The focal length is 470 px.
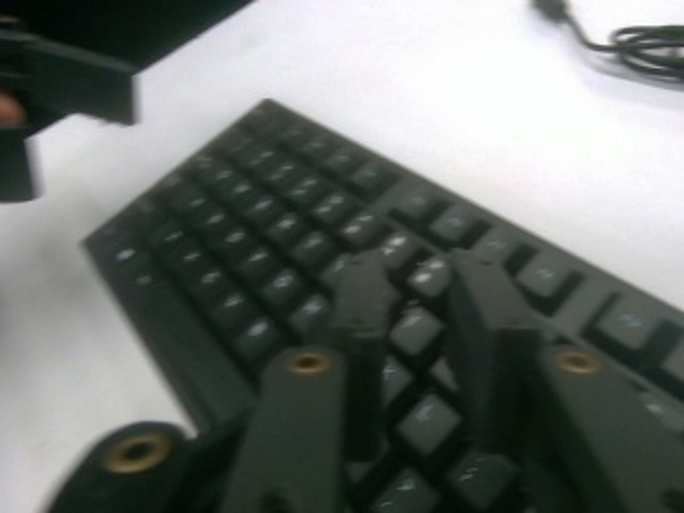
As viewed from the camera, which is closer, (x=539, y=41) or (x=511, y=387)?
(x=511, y=387)

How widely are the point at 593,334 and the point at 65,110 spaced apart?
21.5cm

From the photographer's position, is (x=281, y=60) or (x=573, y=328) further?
(x=281, y=60)

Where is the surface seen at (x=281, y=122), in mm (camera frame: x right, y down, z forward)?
(-32, -71, 250)

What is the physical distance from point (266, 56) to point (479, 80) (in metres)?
0.166

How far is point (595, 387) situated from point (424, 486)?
75mm

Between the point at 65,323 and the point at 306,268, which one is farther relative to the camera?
the point at 65,323

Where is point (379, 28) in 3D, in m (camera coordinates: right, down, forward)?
(0.027, -0.159, 0.322)

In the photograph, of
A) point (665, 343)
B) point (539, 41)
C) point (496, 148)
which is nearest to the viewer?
point (665, 343)

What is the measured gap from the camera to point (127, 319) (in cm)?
22.2

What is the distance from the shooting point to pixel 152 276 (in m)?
0.207

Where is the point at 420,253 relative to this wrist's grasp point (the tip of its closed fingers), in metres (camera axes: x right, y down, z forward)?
(0.011, -0.008, 0.054)

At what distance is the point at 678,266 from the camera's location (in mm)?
155

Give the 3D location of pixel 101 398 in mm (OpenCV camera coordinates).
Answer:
(-99, 59, 198)

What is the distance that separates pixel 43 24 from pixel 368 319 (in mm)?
455

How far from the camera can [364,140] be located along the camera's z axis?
25.1 centimetres

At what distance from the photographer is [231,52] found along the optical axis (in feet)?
1.190

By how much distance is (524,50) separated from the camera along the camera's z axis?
0.259 meters

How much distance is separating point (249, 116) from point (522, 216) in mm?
159

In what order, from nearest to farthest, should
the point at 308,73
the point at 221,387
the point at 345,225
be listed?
the point at 221,387
the point at 345,225
the point at 308,73

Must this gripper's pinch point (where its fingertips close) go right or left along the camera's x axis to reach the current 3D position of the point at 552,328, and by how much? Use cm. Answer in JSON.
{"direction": "right", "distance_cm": 4.6}

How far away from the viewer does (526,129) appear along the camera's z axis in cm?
21.9

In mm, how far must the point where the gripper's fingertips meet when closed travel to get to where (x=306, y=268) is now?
74

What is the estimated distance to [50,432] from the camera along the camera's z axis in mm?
196

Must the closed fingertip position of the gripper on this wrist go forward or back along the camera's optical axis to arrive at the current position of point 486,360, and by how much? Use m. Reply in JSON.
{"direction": "back", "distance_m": 0.039}

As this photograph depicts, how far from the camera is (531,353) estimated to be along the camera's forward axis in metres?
0.070

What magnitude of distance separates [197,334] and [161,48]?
350 mm
